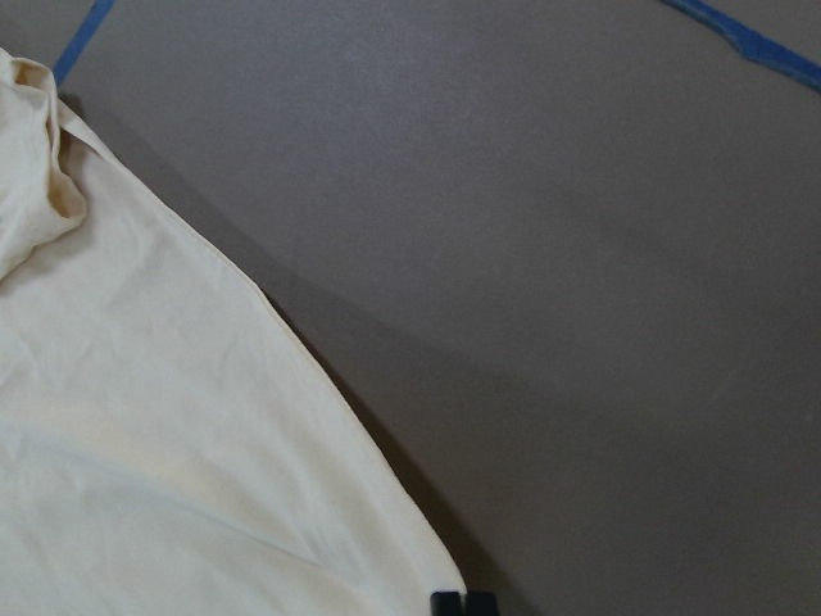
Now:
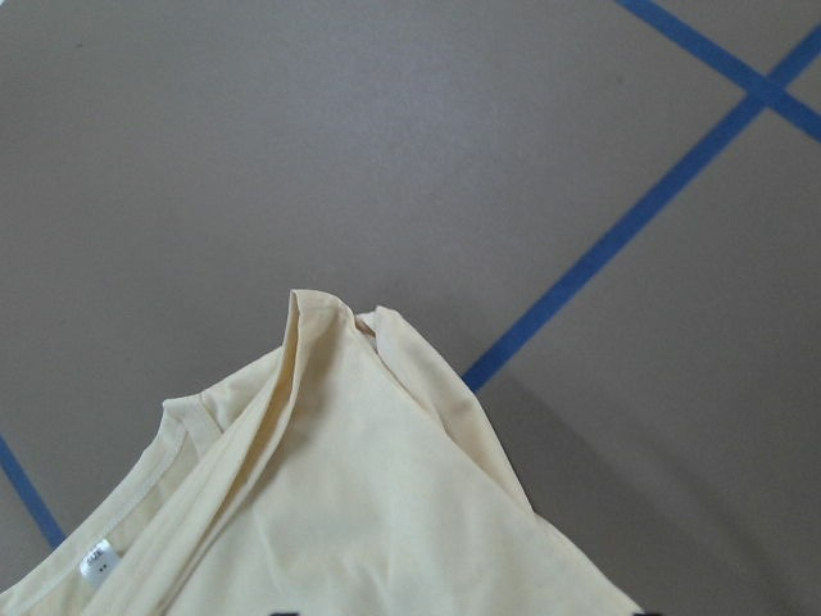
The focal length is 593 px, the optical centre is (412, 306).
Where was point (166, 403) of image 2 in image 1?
out of view
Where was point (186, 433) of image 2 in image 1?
out of view
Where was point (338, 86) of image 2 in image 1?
out of view
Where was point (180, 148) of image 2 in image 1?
out of view
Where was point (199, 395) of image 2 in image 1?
out of view
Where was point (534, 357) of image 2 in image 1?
[88, 63]
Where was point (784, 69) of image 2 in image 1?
out of view
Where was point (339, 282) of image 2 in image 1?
out of view
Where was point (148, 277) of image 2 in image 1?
out of view
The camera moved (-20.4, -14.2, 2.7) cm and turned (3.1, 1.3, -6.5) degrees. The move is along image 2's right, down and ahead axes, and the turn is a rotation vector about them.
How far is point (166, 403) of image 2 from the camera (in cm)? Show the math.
Match in image 1: out of view, so can't triangulate
Depth ≈ 30.1 cm
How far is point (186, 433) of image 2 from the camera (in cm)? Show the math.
Match in image 1: out of view, so can't triangulate
Depth ≈ 29.3 cm
